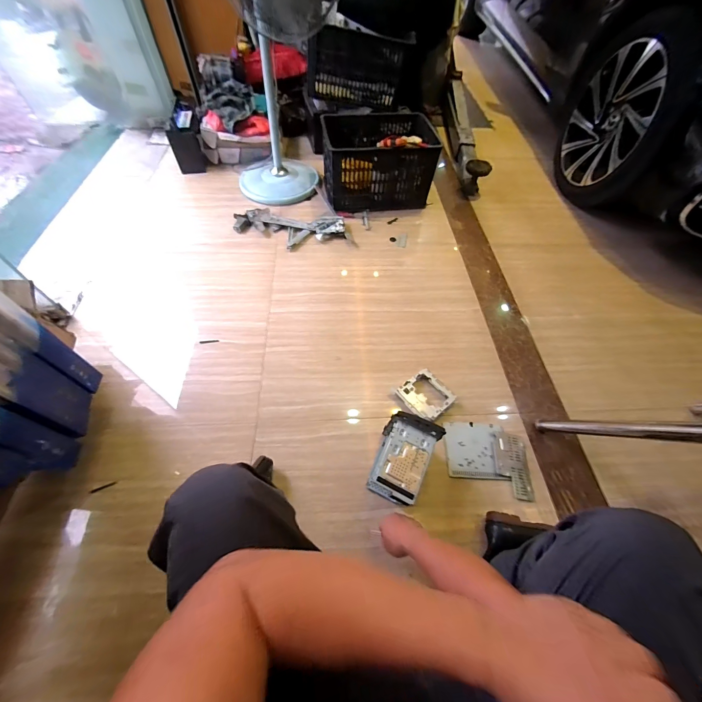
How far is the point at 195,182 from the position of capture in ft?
5.448

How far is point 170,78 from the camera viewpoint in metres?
1.980

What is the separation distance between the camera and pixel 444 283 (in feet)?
4.261

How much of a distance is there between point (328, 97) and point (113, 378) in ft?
5.521

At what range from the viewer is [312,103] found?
1.674 metres

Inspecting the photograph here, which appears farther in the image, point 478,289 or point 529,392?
point 478,289

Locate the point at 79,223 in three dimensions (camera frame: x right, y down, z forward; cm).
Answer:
(-126.8, -59.5, 143.6)

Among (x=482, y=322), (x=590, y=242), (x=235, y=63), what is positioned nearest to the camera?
(x=482, y=322)

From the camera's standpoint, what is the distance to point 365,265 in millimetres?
1303

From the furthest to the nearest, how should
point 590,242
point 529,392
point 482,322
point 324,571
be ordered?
point 590,242, point 482,322, point 529,392, point 324,571

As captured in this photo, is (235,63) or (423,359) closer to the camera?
(423,359)

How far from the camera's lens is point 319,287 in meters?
1.184

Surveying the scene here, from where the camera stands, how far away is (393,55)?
4.712 feet

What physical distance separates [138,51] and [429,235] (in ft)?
7.204

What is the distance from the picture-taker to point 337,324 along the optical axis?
1097 millimetres

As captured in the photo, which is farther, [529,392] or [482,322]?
[482,322]

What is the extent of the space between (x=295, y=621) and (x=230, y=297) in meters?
1.126

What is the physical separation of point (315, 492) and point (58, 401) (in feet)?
2.111

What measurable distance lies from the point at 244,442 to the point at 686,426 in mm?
1009

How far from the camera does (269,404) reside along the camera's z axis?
95.5 centimetres

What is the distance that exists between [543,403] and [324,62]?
1819 millimetres

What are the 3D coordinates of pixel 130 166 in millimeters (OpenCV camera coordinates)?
(-1200, -1005, 1680)

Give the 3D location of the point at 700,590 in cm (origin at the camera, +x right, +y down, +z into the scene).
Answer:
(36.3, 24.9, 32.0)
